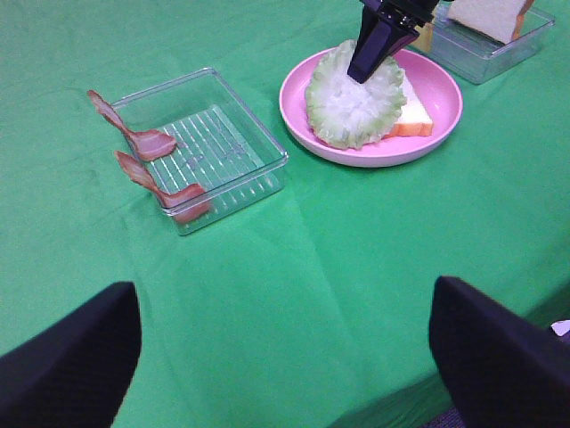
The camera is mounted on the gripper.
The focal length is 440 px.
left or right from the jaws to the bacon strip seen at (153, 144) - left
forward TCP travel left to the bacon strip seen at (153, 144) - 40.5 centimeters
